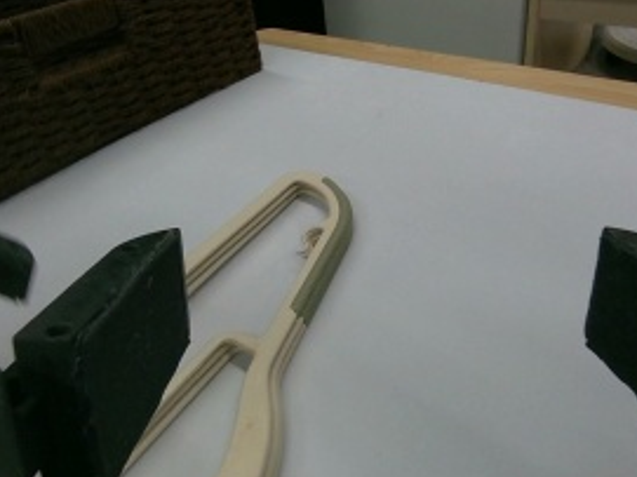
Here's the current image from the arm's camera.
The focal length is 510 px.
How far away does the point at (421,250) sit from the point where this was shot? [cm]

About 30.0 cm from the camera.

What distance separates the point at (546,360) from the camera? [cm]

Estimated at 23.0 cm.

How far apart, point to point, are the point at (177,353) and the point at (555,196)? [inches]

About 11.4 in apart.

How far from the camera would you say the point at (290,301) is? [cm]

That's 26.9 cm.

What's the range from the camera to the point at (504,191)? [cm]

Somewhere near 33.1 cm.

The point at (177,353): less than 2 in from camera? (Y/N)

N

